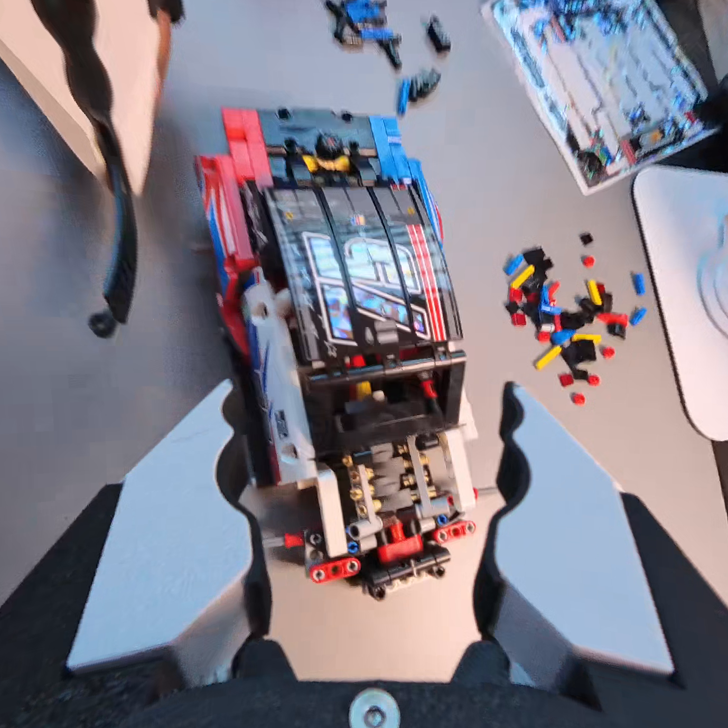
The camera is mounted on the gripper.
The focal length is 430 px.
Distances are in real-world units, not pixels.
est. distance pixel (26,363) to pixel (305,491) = 142 mm.
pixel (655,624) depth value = 57 mm.
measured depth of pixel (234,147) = 212 mm.
